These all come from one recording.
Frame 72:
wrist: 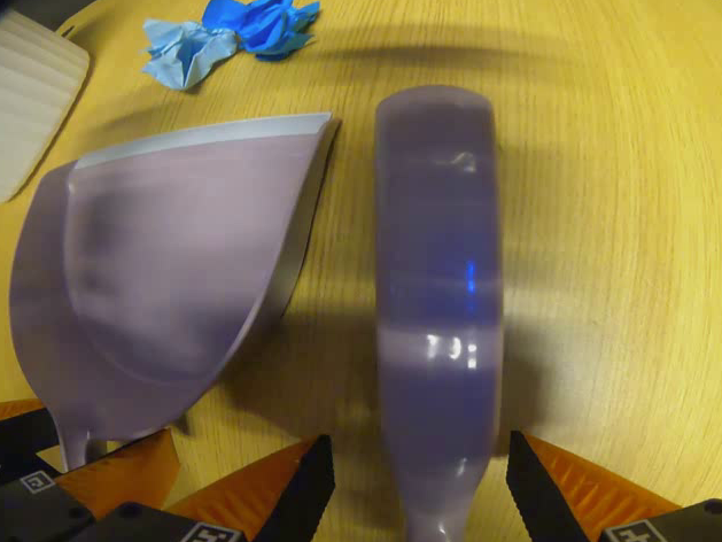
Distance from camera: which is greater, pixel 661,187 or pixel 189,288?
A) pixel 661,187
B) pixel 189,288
B
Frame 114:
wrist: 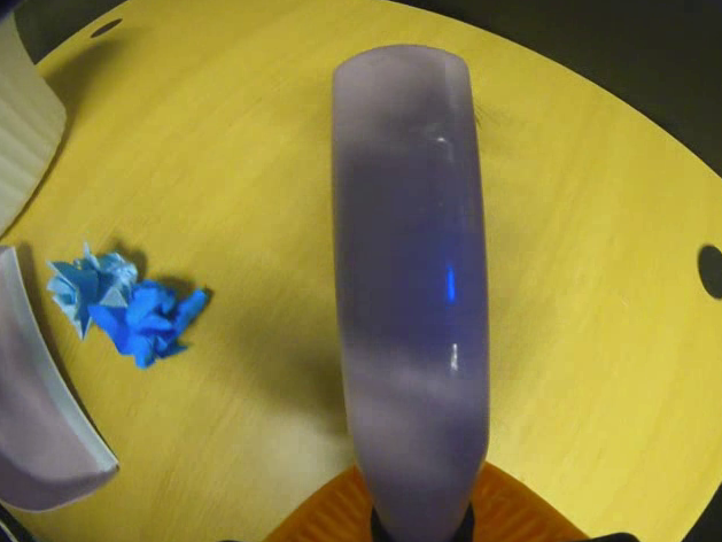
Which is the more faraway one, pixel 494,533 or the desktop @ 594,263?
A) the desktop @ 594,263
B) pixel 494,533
A
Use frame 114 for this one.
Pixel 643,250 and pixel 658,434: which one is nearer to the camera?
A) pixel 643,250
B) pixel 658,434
B
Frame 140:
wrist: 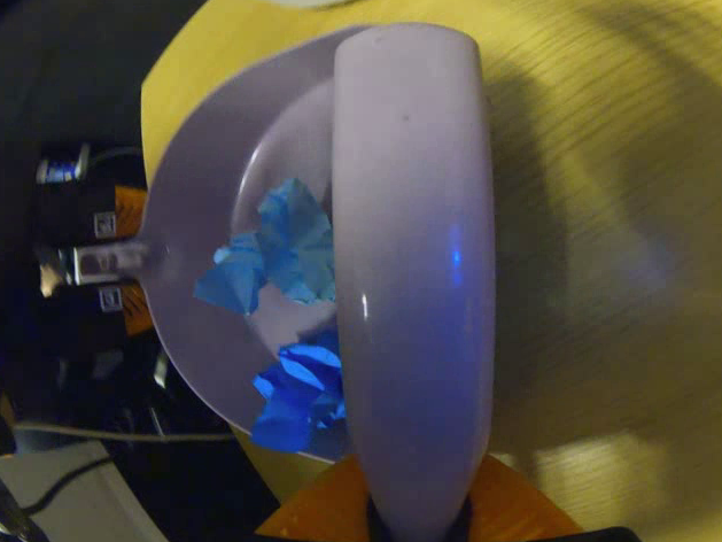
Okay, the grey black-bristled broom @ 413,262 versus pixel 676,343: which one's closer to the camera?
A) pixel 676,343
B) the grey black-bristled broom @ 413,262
B
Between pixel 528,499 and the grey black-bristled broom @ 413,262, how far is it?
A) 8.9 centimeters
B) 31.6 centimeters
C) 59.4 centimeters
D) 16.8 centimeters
A
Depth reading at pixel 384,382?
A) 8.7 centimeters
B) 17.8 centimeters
A
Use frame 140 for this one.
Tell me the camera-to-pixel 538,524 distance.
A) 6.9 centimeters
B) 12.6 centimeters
A
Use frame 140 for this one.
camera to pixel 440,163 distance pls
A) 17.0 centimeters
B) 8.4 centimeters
B
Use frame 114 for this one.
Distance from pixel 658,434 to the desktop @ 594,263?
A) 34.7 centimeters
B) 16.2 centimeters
B
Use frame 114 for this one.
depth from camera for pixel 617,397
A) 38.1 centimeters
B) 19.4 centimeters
B
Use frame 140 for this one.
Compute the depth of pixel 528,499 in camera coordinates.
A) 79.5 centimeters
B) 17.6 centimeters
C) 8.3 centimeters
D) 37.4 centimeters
C
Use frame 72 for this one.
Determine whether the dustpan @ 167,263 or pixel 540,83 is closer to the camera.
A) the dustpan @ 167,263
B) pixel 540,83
B
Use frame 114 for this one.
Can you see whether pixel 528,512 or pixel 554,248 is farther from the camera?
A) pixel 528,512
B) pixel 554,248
B
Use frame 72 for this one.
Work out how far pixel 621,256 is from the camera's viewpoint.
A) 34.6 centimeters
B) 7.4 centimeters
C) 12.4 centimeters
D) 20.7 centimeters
C
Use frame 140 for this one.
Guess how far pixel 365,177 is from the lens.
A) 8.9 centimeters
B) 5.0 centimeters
A
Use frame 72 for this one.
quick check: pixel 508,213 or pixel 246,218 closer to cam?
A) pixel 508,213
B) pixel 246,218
A
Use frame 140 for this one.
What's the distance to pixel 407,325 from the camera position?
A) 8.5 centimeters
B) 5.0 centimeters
A
